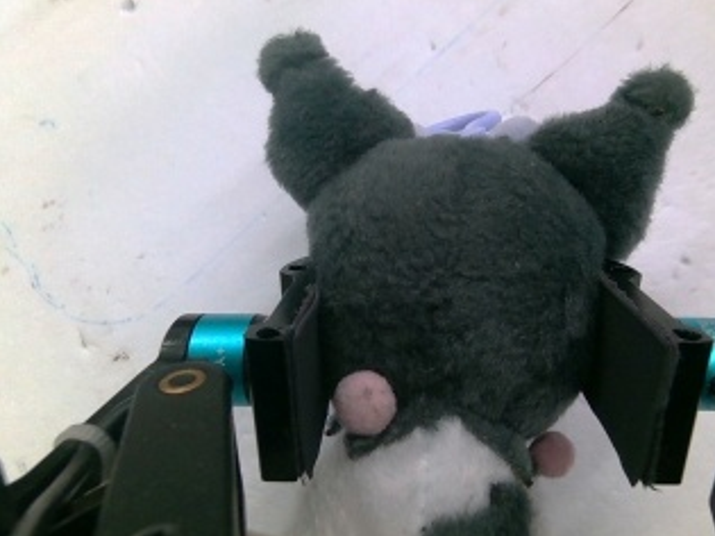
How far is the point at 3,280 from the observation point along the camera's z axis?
0.180m

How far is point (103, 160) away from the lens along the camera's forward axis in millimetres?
187

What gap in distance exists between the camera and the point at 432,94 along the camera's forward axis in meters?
0.168

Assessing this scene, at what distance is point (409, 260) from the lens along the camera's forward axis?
71mm

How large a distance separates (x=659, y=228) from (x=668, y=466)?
0.092 meters

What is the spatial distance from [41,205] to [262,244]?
8.6 centimetres

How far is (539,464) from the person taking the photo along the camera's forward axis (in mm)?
79

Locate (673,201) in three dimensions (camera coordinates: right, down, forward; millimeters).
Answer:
(96, -20, 140)

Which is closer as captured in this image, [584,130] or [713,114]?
[584,130]

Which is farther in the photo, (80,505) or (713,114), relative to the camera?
(713,114)

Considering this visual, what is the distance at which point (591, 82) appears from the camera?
0.157 m

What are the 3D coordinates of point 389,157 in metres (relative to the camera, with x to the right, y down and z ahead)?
(0.005, -0.018, 0.081)

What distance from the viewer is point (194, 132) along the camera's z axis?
0.599 feet

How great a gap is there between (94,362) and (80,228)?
0.048m

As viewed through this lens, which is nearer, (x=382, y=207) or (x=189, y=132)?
(x=382, y=207)

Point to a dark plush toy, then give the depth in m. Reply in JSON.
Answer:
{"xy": [452, 255], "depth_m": 0.070}

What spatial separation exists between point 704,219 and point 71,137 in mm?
219

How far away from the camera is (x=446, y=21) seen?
0.176 m
